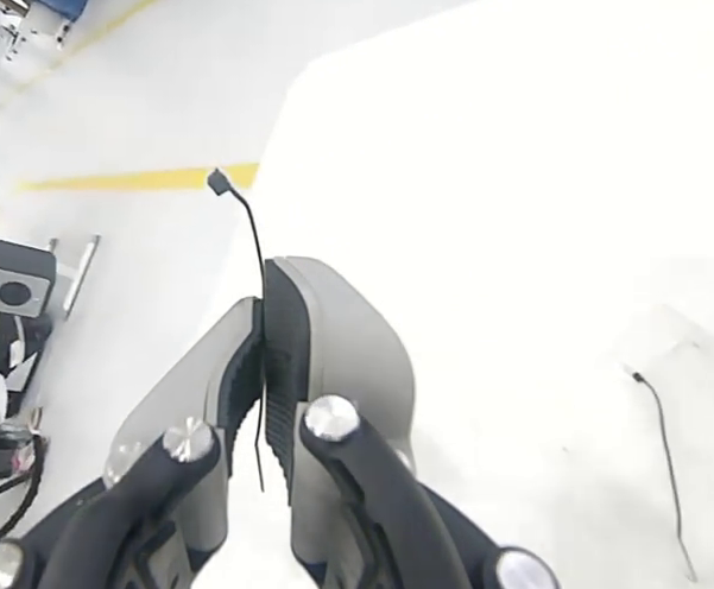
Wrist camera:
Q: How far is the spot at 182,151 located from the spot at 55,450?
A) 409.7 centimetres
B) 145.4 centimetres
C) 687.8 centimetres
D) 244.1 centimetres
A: B
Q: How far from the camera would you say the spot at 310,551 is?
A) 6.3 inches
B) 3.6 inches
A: B
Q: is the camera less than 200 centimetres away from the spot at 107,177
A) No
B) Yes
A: A
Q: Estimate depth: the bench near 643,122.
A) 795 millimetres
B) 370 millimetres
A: B
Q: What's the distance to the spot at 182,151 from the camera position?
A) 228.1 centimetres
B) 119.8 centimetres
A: A
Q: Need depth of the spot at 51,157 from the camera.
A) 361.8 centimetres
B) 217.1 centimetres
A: A
